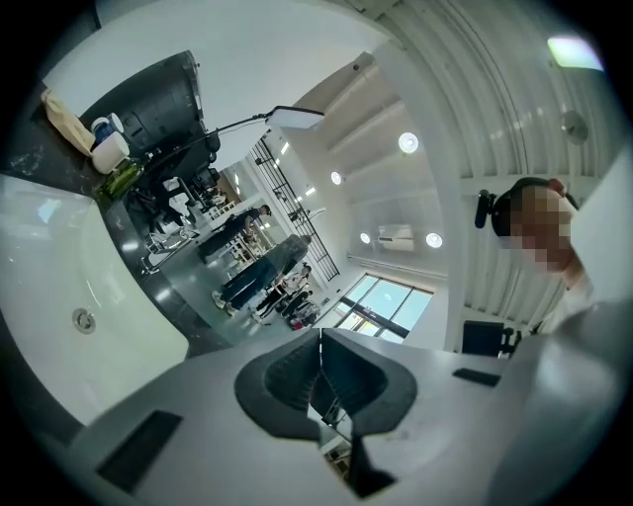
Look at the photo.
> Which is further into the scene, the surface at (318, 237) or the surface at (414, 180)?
surface at (318, 237)
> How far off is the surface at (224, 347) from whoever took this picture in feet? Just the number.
1.3
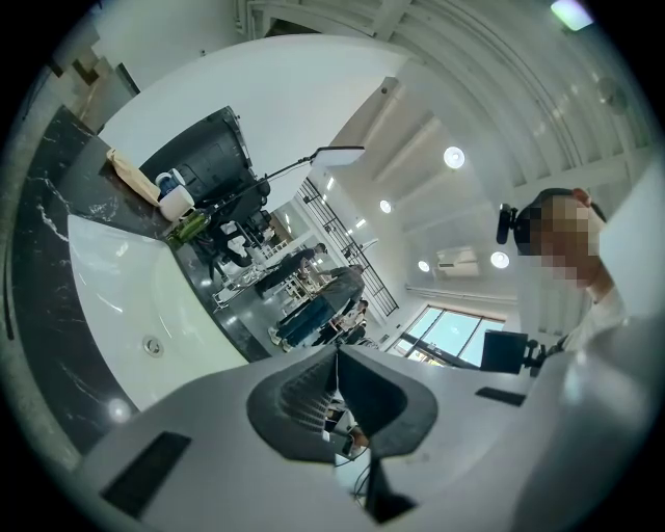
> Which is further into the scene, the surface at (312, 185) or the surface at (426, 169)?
surface at (312, 185)
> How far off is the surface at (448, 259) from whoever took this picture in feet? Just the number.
15.5
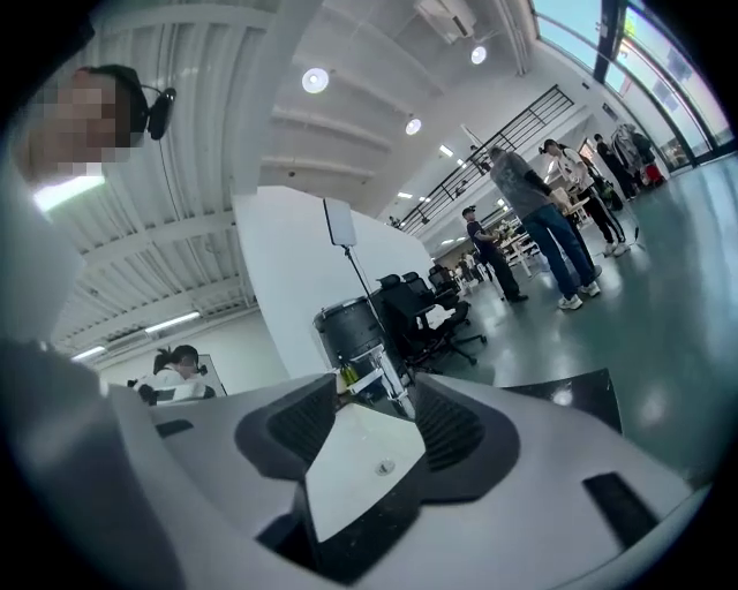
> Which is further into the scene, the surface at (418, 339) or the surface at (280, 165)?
surface at (280, 165)
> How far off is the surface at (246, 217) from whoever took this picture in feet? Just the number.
4.6
